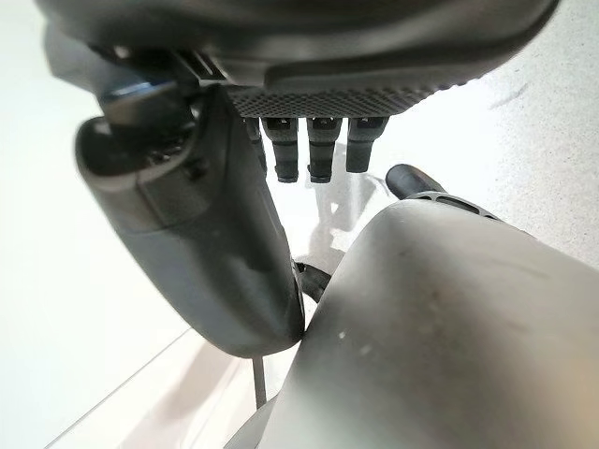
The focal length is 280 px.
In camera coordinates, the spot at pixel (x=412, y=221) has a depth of 111 millimetres.
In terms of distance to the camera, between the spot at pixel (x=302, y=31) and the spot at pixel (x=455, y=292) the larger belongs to the spot at pixel (x=455, y=292).
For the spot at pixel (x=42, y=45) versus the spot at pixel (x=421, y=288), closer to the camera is the spot at pixel (x=421, y=288).
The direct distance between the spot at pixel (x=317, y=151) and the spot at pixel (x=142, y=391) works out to 425 millimetres.
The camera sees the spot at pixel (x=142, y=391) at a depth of 397 millimetres.
